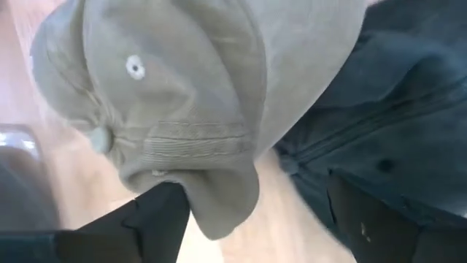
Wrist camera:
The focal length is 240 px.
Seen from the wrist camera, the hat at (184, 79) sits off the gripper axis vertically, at four centimetres up.
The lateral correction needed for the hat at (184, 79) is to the left.
